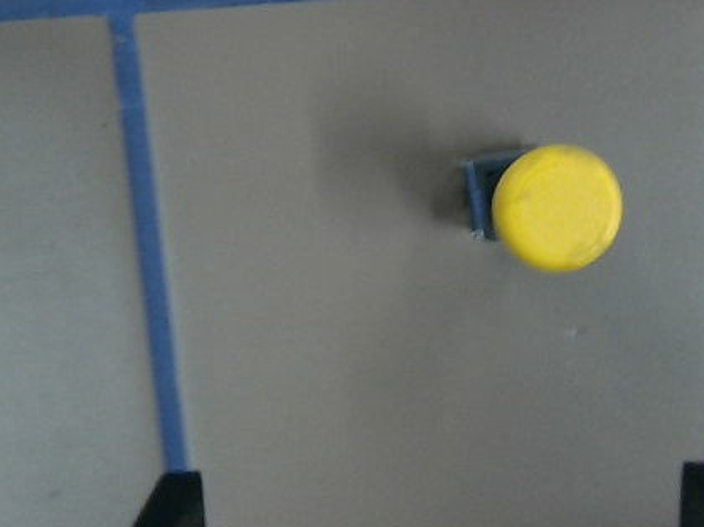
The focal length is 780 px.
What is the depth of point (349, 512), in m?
0.32
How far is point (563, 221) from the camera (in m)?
0.23
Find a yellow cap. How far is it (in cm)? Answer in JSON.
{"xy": [556, 202], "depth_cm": 23.3}
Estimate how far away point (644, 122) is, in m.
0.31
